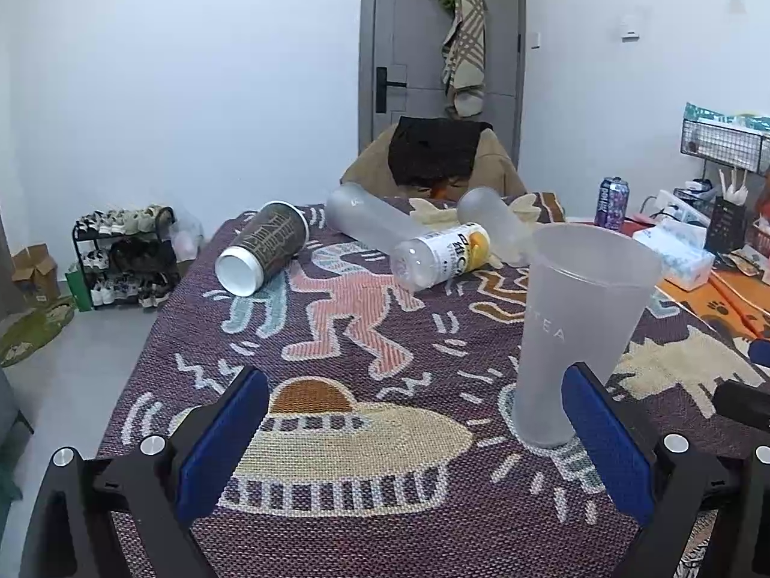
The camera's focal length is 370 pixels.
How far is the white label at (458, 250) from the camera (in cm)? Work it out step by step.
Physical size: about 5.9 cm
Endpoints: (451, 228), (465, 272)
Size in the image = sqrt((465 - 451)^2 + (272 - 228)^2) = 46 px
Distance = focal length * physical size / size in the image = 370 * 5.9 / 46 = 47.5 cm
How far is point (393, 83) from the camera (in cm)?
170.8
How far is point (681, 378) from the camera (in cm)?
29.3
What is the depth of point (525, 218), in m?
0.689
